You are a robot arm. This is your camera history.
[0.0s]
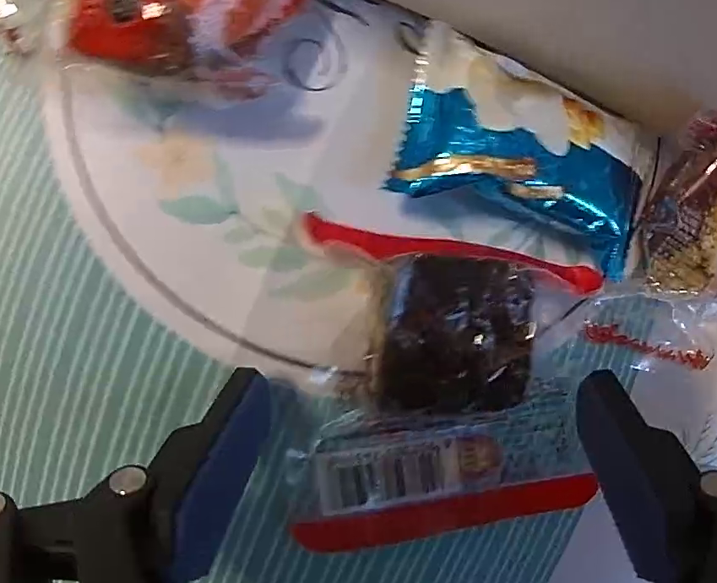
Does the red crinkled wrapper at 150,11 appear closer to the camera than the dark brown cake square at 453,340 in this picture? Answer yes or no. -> yes
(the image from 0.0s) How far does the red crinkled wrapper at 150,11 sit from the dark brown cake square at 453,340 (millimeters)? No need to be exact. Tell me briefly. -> Just about 103 mm.
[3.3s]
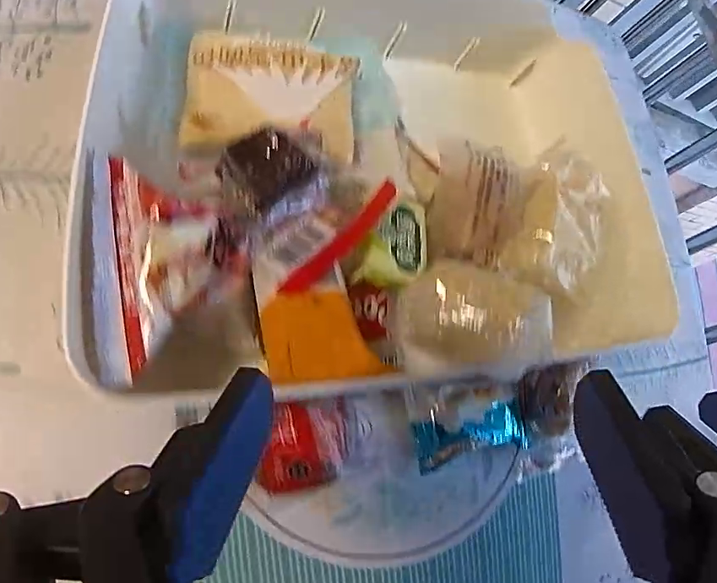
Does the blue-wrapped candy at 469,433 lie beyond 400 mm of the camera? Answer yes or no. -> no
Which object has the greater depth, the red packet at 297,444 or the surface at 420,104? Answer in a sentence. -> The surface at 420,104 lies farther out.
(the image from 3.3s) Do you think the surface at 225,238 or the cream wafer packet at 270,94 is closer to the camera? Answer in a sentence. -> I'd say the surface at 225,238.
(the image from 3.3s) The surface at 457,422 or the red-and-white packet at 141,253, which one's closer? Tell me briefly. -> Going with the red-and-white packet at 141,253.
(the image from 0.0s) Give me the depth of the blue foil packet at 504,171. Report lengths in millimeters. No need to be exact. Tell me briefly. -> Estimated at 127 mm.
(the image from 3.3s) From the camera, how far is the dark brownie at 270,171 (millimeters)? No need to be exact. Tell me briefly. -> 243 mm.
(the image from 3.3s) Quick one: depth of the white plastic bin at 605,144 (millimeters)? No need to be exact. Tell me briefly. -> Around 314 mm.
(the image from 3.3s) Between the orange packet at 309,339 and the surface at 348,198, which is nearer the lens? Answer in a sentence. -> That's the orange packet at 309,339.
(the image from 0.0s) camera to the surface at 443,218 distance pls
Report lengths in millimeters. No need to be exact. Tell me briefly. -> About 128 mm.
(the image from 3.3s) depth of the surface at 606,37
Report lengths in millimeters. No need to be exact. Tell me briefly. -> 476 mm.
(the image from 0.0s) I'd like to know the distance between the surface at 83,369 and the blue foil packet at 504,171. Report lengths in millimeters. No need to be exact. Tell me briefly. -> Roughly 115 mm.
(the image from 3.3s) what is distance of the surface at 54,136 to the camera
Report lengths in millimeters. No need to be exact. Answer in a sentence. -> The depth is 266 mm.
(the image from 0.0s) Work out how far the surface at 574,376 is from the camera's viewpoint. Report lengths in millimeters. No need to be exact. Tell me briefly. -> 135 mm or so.
